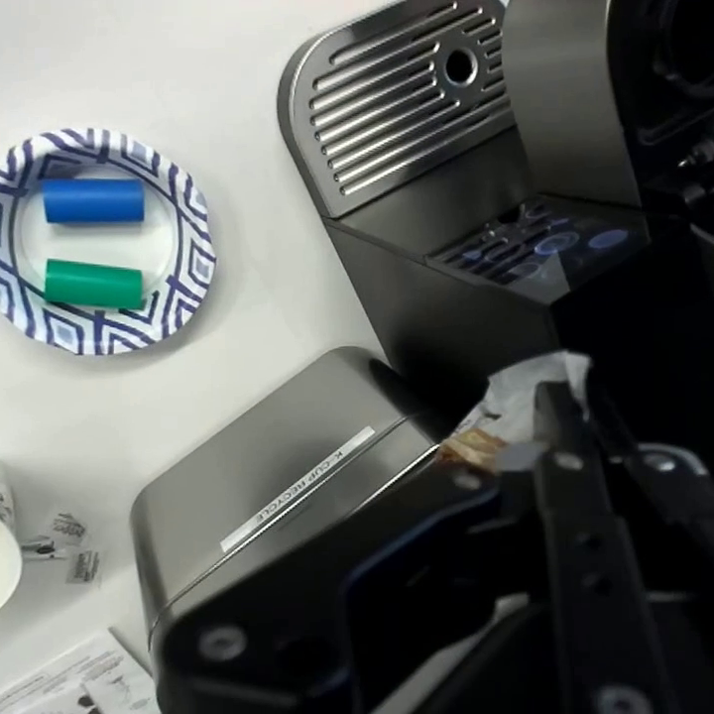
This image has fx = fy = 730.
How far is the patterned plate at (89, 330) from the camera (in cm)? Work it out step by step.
Real size ~ 14.9 cm
Edge pixels: (68, 129), (109, 353)
Size in the image = sqrt((109 - 68)**2 + (353 - 129)**2) = 228 px
Distance = focal length * real size / size in the image = 730 * 14.9 / 228 = 47.7 cm
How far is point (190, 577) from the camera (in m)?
0.451
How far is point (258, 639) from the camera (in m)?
0.086
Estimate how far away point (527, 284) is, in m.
0.330
